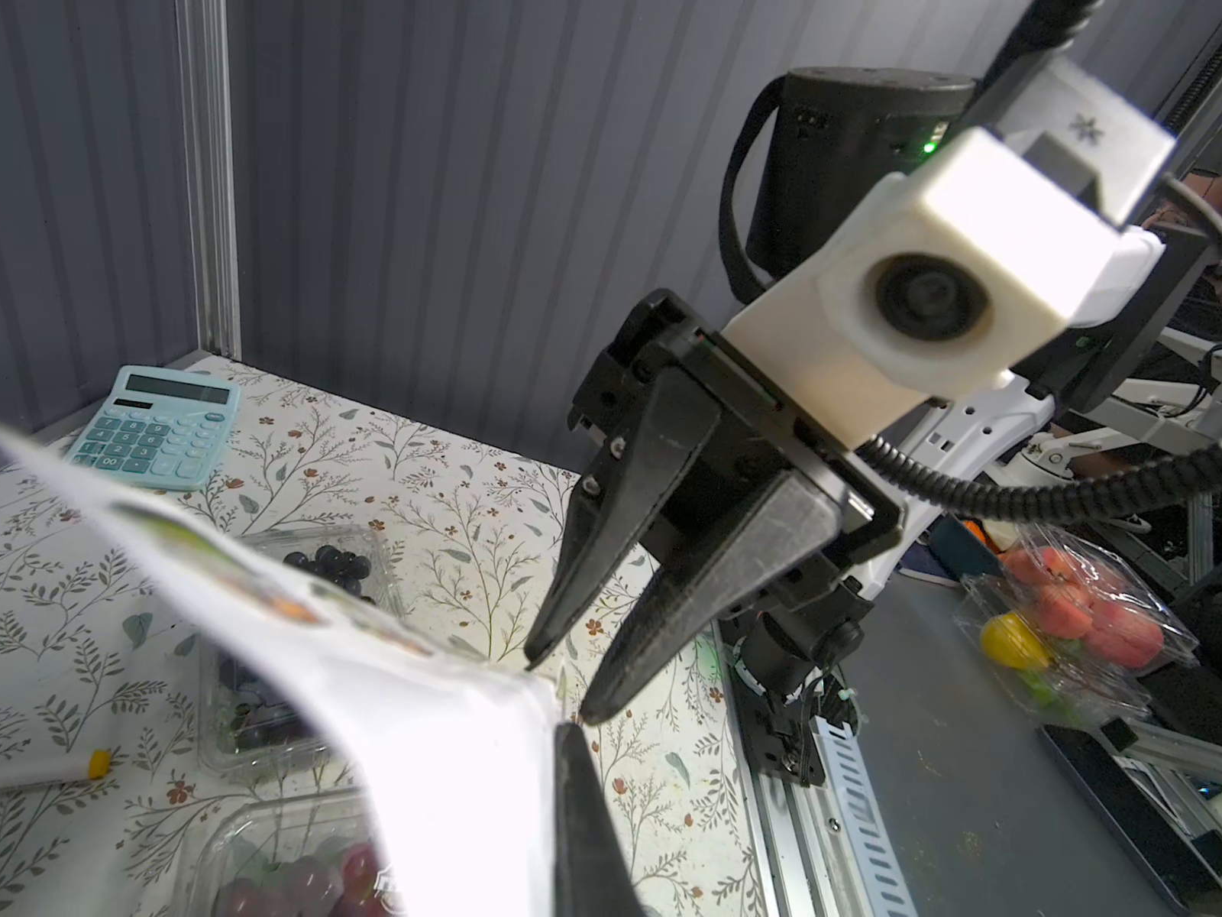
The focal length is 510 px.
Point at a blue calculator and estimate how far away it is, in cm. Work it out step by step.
Position in the image: (156, 434)
Edge pixels: (101, 407), (223, 448)
Span in pixels = √((223 - 101)² + (448 - 407)²) = 129 px
Physical span ≈ 12.7 cm
Depth = focal length × physical span / span in pixels = 510 × 12.7 / 129 = 50.2 cm
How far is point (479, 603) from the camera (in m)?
0.51
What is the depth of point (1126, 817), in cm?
51.2
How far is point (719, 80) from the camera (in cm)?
55.5
